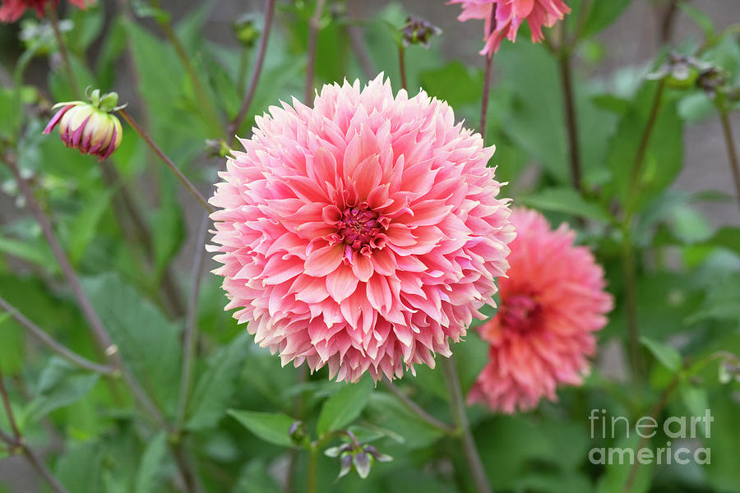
> Looking at the picture, what's the actual width of the dark pink flower core at pixel (x=520, y=314)?
(a) 2.2 cm
(b) 4.3 cm
(c) 8.4 cm
(d) 16.5 cm
a
> I'm curious how wide the thin branch at pixel (x=191, y=324) is. Measure in centimeters.
0.7 cm
> Estimate the large pink pom-pom flower at pixel (x=361, y=231)'s real width, not how big it looks in the image.
(a) 7.8 cm
(b) 13.5 cm
(c) 4.5 cm
b
